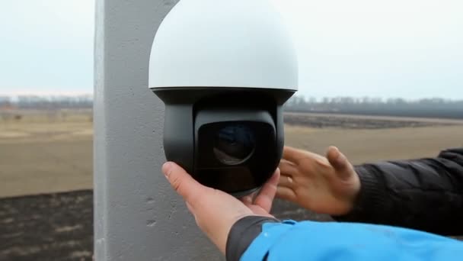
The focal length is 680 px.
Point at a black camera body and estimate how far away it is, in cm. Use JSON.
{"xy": [225, 135], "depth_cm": 87.9}
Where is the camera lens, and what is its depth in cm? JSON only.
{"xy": [234, 144], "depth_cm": 88.6}
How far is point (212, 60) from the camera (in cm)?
84.5
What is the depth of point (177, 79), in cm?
86.2
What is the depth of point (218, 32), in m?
0.852
